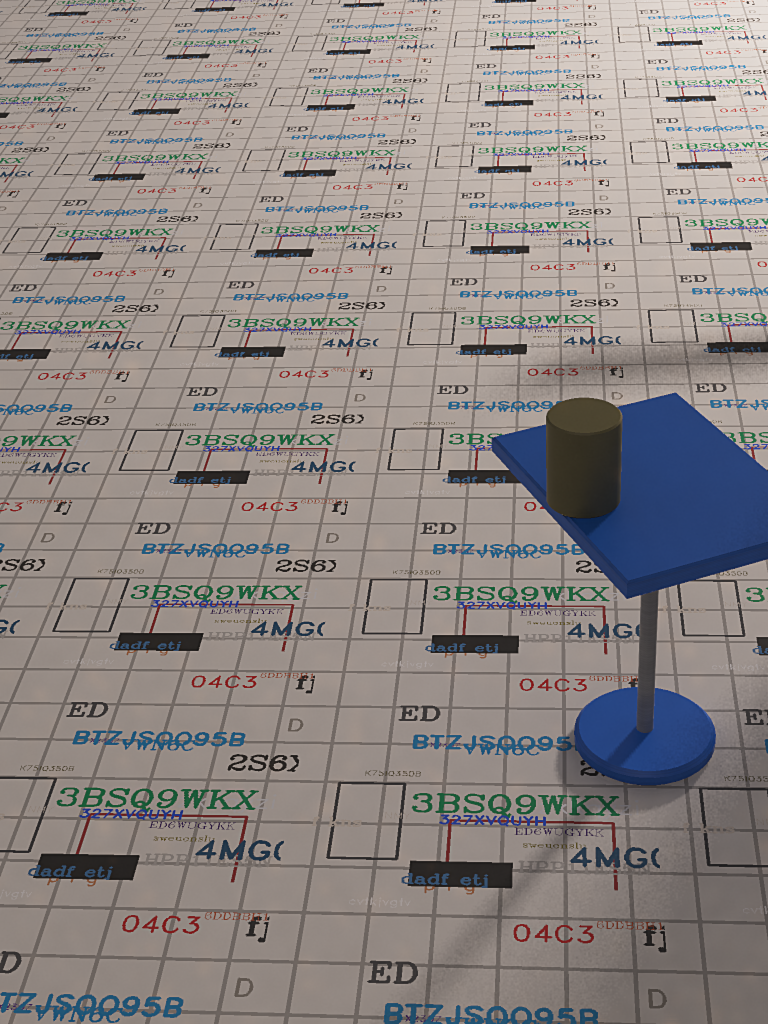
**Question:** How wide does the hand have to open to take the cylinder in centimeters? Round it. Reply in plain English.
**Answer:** The cylinder: about 3 cm.

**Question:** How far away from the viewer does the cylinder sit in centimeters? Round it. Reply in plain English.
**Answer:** Roughly 63 cm.

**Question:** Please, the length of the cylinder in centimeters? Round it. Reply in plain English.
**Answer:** close to 5 cm

